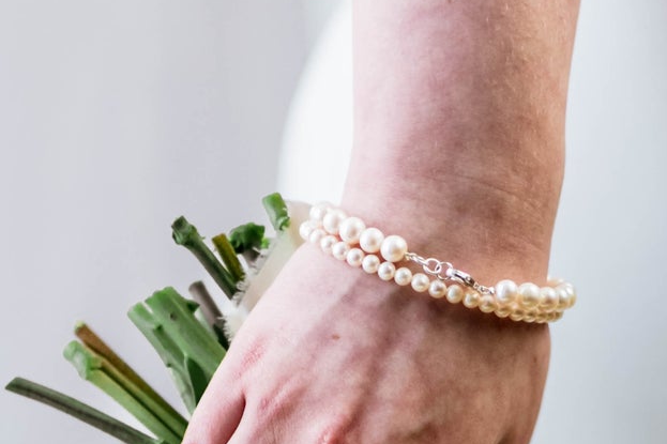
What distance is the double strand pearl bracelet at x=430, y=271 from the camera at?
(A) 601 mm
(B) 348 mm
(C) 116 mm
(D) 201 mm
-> (A)
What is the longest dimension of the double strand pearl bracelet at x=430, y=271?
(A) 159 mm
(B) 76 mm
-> (B)
